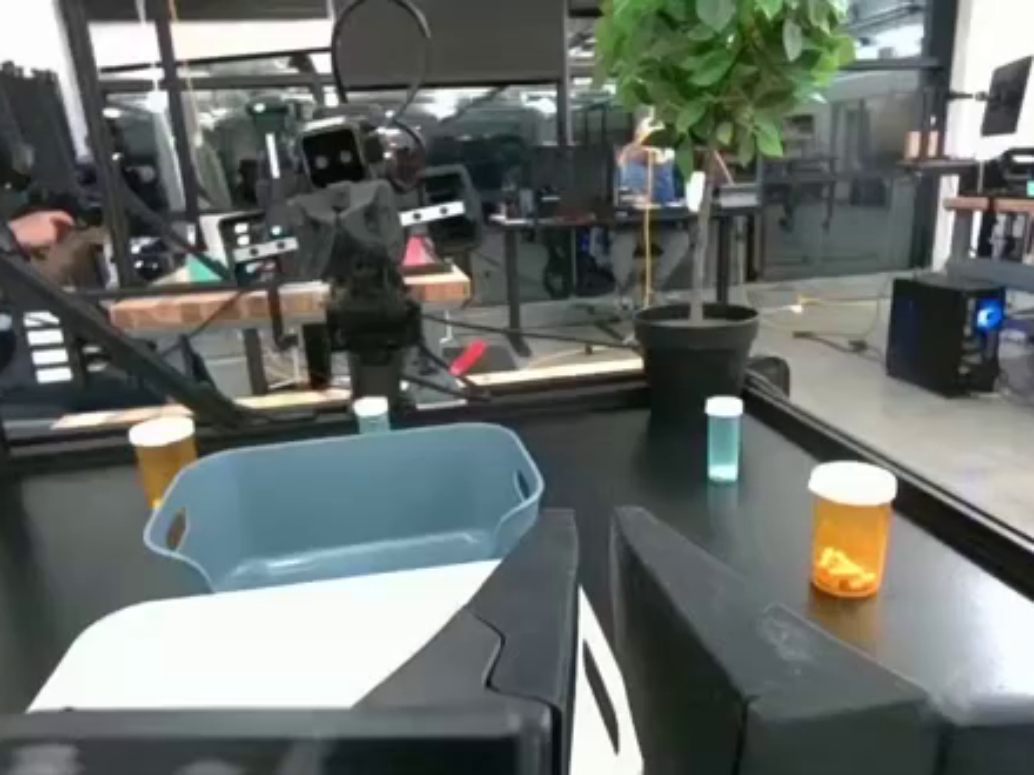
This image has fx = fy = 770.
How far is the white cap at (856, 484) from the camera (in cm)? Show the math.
Physical size ~ 4.3 cm
Opposite edges: (812, 477), (893, 490)
Apparent size = sqrt((893 - 812)**2 + (490 - 477)**2) = 82 px
Depth = focal length * physical size / apparent size = 770 * 4.3 / 82 = 40.4 cm
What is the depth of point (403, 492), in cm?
49.8
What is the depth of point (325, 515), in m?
0.493
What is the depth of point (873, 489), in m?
0.413
